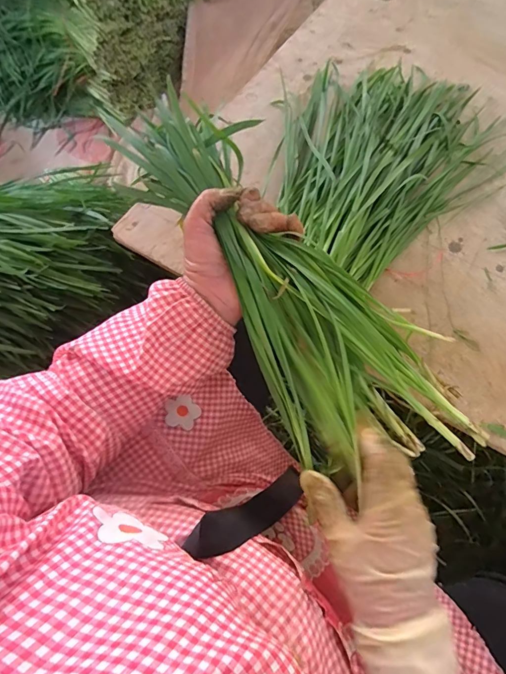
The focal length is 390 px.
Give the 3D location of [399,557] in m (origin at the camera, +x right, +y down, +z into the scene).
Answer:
(0.098, 0.146, 0.252)

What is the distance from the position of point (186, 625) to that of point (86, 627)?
4.0 cm

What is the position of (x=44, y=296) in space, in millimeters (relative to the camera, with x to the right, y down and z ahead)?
(-317, -63, 637)

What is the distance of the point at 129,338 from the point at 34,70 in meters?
1.161

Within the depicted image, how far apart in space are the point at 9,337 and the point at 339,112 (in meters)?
0.610

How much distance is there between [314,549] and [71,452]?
22.9 centimetres

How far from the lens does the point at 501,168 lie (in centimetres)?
54.1

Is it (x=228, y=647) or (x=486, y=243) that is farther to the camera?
(x=486, y=243)

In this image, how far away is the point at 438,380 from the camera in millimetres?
381

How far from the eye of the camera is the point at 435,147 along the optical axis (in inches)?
21.49

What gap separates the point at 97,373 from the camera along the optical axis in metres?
0.314

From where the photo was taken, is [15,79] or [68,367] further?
[15,79]

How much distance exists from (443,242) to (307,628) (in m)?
0.462

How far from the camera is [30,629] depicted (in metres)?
0.165

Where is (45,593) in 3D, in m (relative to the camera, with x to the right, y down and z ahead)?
(-0.089, 0.112, 0.180)

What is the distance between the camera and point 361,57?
0.653 metres

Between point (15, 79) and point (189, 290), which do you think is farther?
point (15, 79)

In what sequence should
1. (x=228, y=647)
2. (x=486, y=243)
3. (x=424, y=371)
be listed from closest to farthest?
1. (x=228, y=647)
2. (x=424, y=371)
3. (x=486, y=243)

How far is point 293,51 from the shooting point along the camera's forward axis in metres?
0.661

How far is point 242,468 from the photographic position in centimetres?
43.1

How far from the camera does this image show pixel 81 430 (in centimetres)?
30.7

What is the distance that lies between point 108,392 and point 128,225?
321 millimetres

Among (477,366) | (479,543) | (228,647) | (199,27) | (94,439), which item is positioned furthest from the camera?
(199,27)
